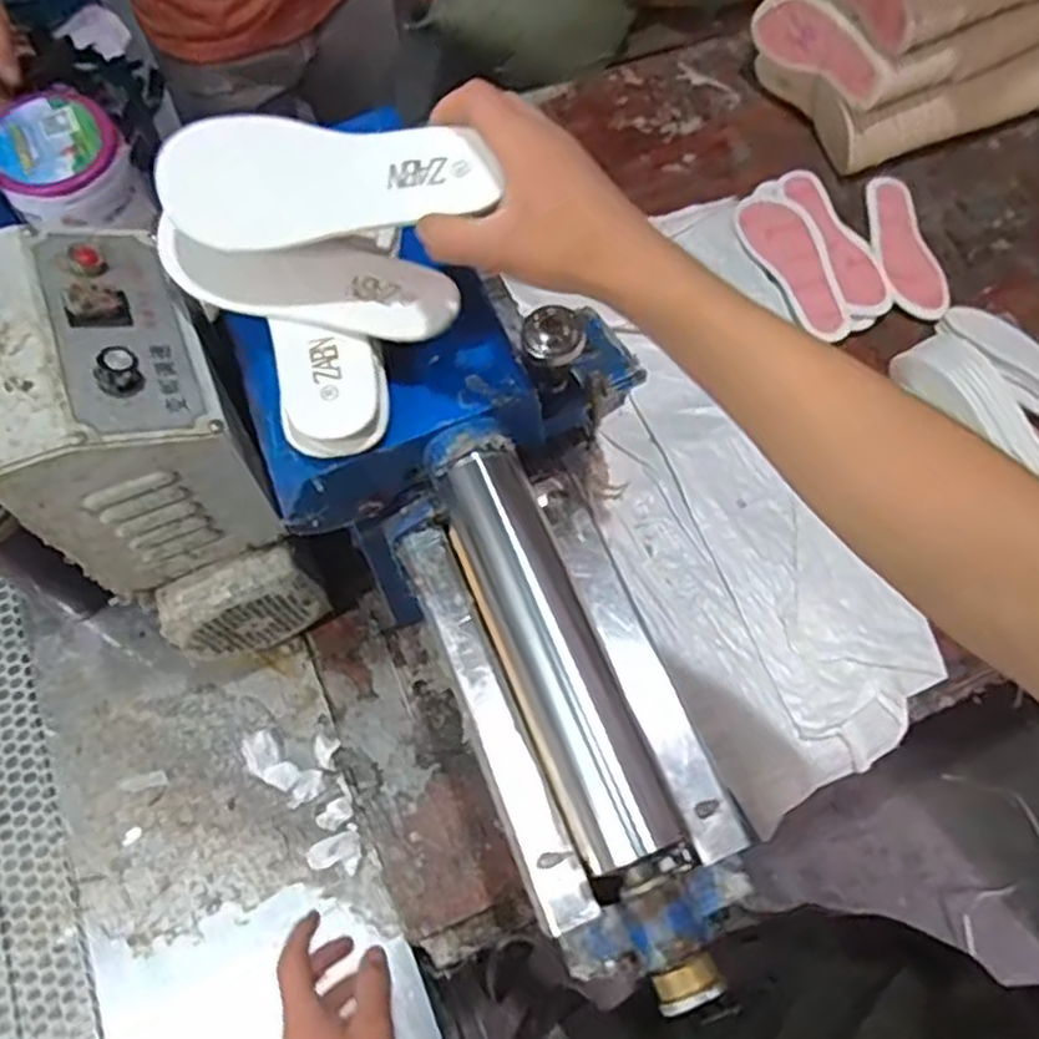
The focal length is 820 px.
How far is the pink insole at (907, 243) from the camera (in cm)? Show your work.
Edge pixels: (873, 177), (934, 321)
Real span ≈ 18.9 cm
Span in the image = √((934 - 873)² + (321 - 177)²) = 156 px
Distance from the camera = focal length × real span / span in the image = 820 × 18.9 / 156 = 99.3 cm
